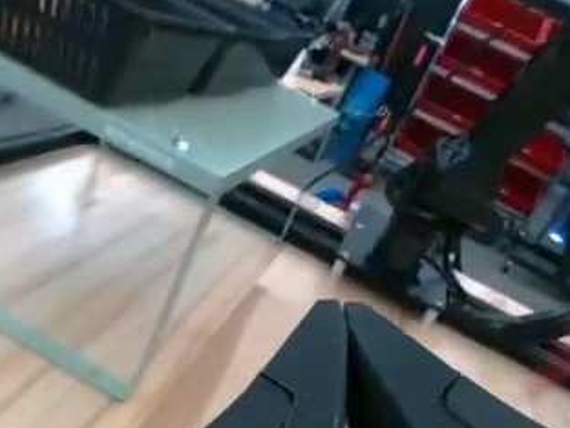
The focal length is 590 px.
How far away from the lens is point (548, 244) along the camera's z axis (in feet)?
12.357

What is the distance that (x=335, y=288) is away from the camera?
0.588m

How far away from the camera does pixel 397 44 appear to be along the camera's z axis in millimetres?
3865

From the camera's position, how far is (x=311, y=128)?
18.48 inches

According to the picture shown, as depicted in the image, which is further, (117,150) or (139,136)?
(117,150)

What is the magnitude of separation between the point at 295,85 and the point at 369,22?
218.2cm

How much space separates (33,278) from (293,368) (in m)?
0.375

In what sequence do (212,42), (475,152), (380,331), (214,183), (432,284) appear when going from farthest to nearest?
(432,284), (475,152), (212,42), (214,183), (380,331)

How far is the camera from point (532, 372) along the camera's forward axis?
0.601m

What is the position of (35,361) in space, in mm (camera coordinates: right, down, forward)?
(-145, 85, 341)

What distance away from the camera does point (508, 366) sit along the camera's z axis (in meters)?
0.592

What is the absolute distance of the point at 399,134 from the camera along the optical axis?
3.969m

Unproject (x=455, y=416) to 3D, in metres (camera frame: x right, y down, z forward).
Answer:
(0.019, 0.022, 0.063)

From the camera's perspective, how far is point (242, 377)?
0.405 m

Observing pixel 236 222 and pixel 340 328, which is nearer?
pixel 340 328

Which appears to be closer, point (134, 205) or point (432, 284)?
point (134, 205)

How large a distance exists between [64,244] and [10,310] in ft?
0.323

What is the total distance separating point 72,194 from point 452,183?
35.3 cm

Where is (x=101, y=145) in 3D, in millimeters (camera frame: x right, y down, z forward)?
(-205, -76, 663)

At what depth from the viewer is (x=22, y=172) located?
1.757 ft

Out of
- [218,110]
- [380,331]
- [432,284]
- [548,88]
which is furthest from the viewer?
[432,284]

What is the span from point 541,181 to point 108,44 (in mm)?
3937

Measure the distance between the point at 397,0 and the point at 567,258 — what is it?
2.000 m
